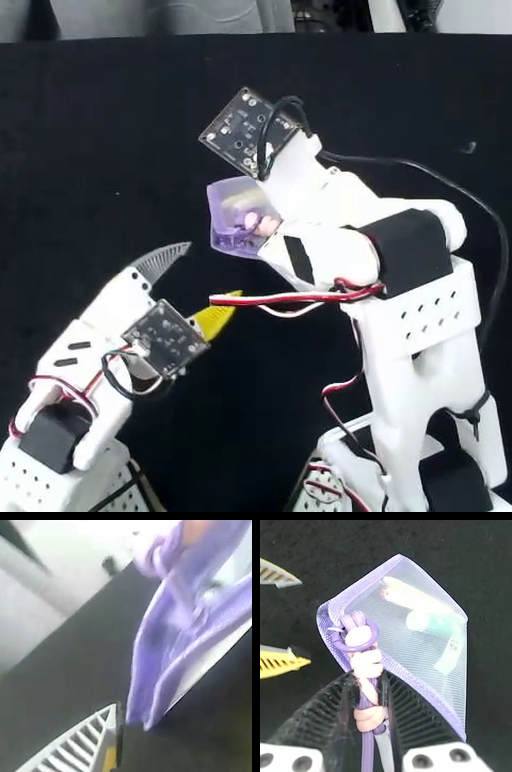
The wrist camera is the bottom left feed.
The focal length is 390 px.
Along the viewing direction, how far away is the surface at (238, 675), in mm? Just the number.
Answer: 339
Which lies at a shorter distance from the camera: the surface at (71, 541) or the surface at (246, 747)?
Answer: surface at (246, 747)
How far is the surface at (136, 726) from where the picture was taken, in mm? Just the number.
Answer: 362
